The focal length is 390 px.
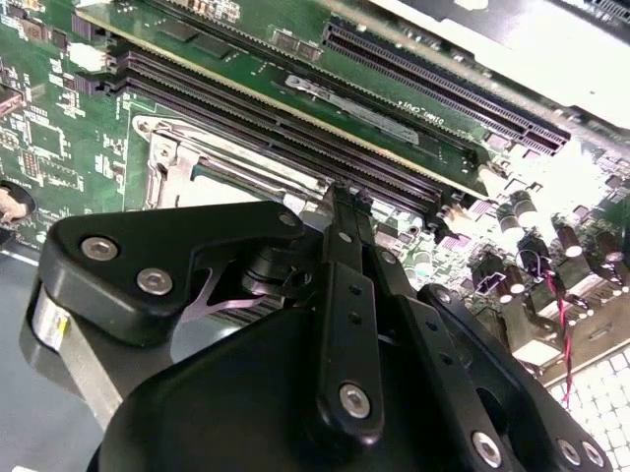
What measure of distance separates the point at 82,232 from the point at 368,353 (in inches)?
2.30

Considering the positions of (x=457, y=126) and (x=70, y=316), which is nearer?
(x=70, y=316)

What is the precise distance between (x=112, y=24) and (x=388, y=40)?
84 mm

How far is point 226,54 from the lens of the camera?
4.86 inches

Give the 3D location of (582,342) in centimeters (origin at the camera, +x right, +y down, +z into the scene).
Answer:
(11.7, 4.7, 16.7)

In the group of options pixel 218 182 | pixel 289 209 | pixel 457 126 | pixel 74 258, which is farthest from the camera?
pixel 218 182

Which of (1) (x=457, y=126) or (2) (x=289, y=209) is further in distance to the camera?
(1) (x=457, y=126)

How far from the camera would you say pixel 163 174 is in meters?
0.176

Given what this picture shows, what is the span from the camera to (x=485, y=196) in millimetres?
124

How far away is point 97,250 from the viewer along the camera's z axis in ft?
0.234

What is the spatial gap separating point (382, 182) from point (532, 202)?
61mm

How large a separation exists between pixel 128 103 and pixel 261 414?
0.480 feet

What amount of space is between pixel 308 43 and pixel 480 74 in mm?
58

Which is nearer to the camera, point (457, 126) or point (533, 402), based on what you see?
point (533, 402)

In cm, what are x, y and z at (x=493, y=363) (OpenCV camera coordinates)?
(4.5, 3.3, 9.8)

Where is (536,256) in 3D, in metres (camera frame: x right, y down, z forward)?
(0.093, 0.009, 0.160)

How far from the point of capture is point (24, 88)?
6.45 inches

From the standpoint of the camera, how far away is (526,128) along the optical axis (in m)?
0.129

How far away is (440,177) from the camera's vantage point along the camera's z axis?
0.121m

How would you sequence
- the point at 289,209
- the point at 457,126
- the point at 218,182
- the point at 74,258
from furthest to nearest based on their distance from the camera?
the point at 218,182, the point at 457,126, the point at 289,209, the point at 74,258

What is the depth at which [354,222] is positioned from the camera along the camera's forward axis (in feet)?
0.462

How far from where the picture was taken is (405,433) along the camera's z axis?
6.9cm
